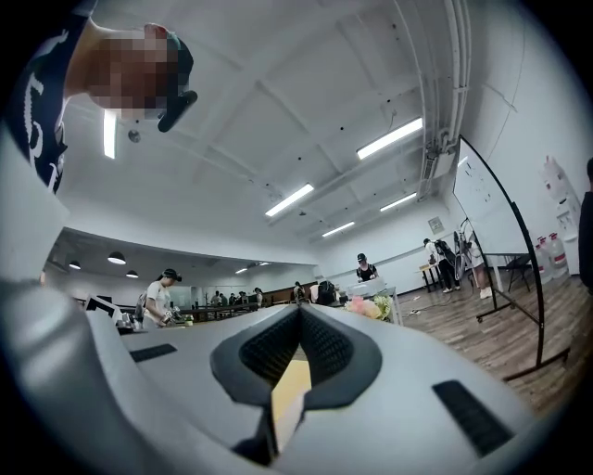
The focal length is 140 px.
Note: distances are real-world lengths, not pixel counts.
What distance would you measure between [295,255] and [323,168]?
3310 millimetres

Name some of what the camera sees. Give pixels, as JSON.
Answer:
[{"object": "yellow table", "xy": [287, 391]}]

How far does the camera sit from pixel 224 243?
10.668ft

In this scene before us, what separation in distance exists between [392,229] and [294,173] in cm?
430.6

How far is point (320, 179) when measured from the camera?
11.750ft

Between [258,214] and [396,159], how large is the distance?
421.9 centimetres

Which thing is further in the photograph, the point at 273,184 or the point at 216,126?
the point at 273,184

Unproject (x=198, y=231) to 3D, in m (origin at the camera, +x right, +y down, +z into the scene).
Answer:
(-2.336, -0.087, 2.793)

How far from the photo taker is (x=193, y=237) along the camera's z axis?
2642 millimetres

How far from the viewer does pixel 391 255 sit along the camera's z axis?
480.9 cm

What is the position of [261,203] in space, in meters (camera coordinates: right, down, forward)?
(-1.156, -0.939, 4.013)

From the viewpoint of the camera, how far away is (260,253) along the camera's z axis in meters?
4.090

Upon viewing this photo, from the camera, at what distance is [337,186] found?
11.671ft

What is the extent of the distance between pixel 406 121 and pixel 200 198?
5.188 meters

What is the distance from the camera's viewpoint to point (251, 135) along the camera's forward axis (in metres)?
2.254

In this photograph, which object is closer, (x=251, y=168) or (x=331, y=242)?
(x=251, y=168)

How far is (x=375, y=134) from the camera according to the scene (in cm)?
249.8

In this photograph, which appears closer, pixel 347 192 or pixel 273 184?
pixel 273 184
